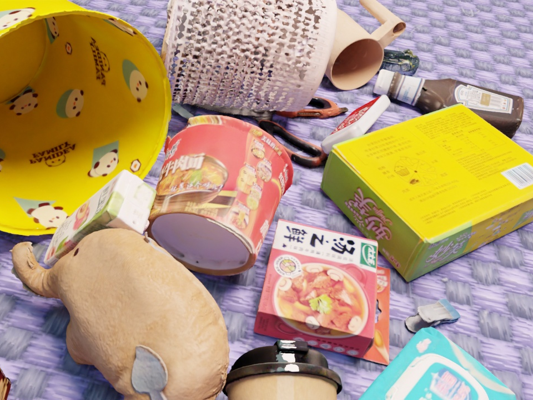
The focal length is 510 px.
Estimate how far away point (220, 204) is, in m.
0.45
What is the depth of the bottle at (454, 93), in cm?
71.9
